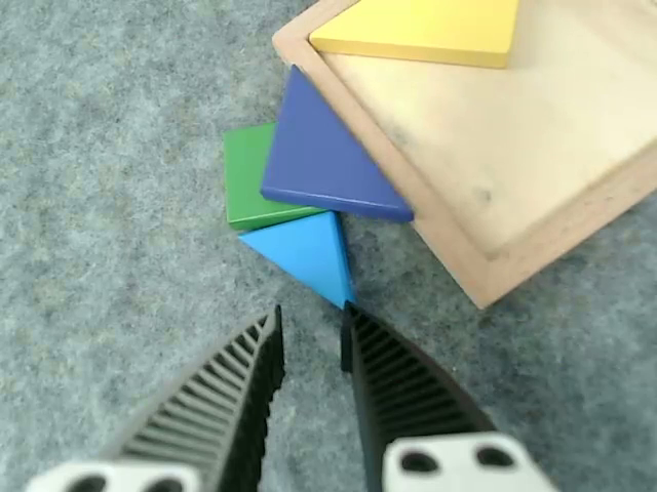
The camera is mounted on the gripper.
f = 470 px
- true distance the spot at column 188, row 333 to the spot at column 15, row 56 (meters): 0.160
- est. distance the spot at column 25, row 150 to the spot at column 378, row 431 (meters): 0.185
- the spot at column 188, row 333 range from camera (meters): 0.150
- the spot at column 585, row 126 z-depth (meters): 0.135
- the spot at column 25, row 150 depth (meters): 0.192
